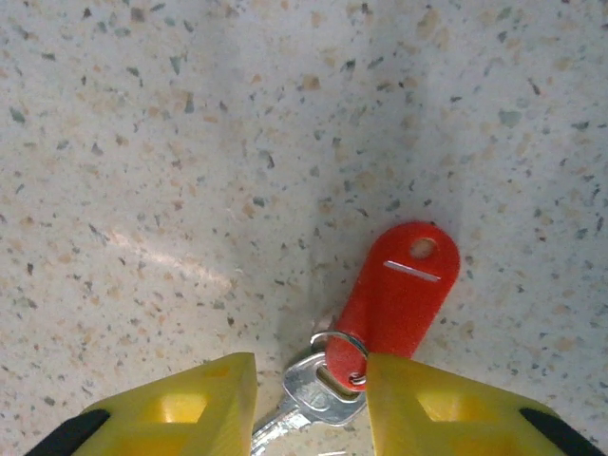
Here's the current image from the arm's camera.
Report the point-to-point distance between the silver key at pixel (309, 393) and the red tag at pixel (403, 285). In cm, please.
4.4 cm.
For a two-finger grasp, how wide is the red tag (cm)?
2.1 cm.
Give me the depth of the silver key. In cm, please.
10.6 cm.
